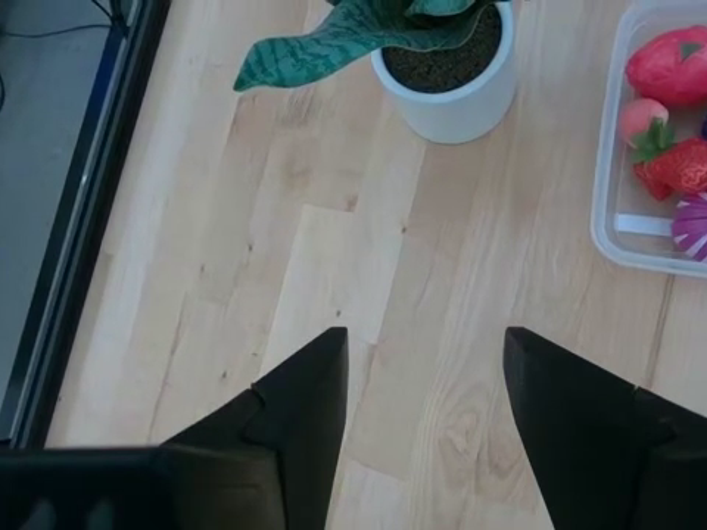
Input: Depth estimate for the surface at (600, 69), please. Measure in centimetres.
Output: 34.1cm
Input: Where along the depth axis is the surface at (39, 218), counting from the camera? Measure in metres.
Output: 1.780m
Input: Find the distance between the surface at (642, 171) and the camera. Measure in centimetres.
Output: 29.8cm
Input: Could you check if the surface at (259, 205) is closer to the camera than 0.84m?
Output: Yes
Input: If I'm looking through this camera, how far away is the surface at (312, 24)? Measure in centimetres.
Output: 43.4cm
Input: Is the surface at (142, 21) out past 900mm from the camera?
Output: No
